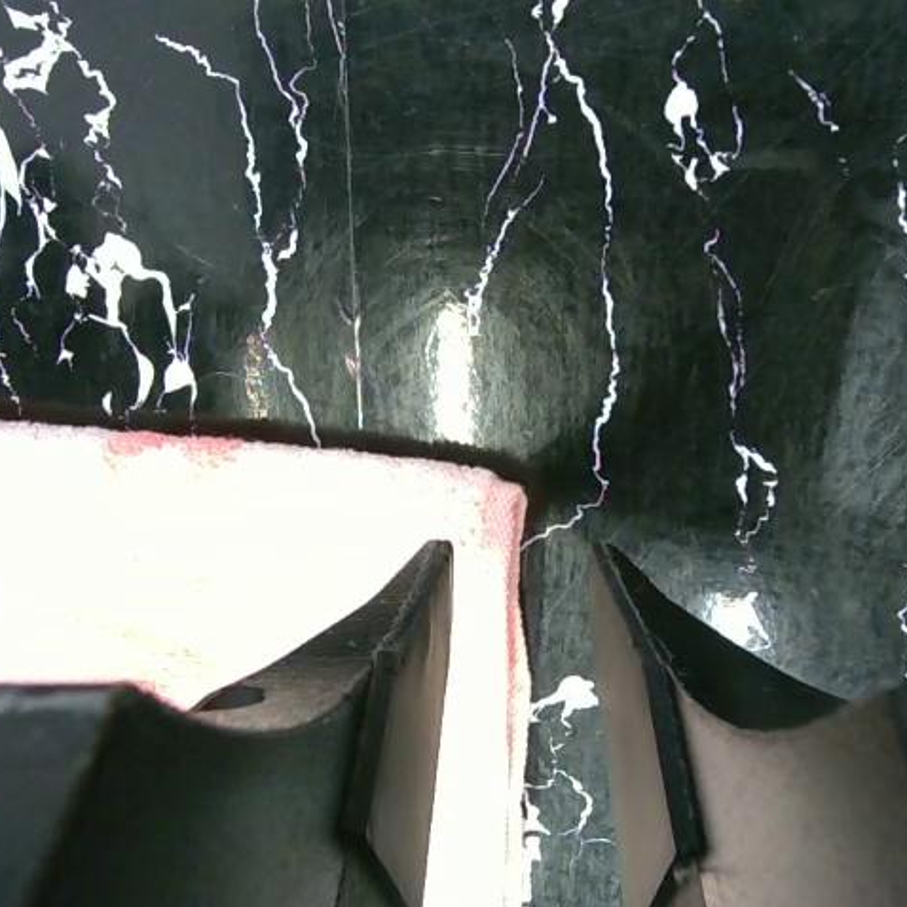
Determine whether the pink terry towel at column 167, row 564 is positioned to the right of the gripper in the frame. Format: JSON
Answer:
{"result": false}
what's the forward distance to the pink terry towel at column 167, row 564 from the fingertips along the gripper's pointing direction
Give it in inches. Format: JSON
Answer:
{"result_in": 0.7}
